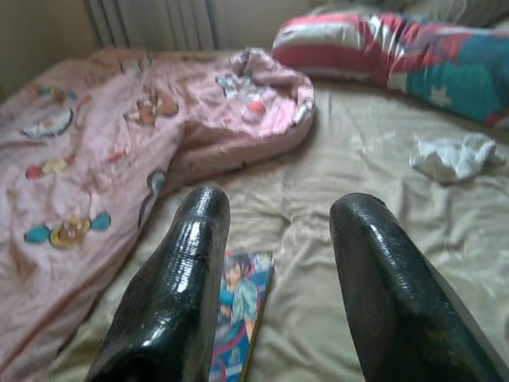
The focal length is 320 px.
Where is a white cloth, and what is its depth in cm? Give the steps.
Pixel: (449, 161)
Opposite edges: (411, 165), (498, 154)
Size in pixels = √((498 - 411)² + (165 - 154)²) = 88 px
True size ≈ 18.9 cm
Distance from the camera = focal length · true size / size in pixels = 320 · 18.9 / 88 = 68.7 cm
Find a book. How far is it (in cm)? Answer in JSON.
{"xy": [246, 278], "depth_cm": 49.4}
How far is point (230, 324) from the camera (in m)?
0.43
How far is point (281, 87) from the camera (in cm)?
104.6
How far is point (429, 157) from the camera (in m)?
0.69
